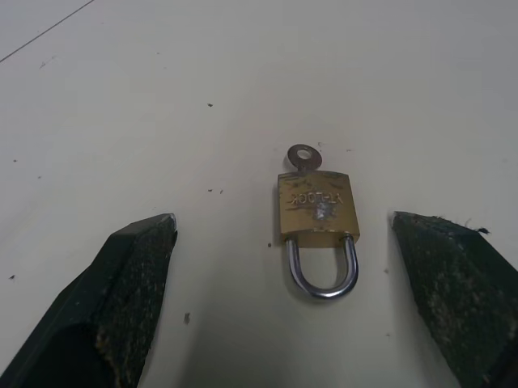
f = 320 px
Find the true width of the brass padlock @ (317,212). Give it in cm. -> 2.3 cm wide.
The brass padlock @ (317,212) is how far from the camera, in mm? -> The depth is 94 mm.
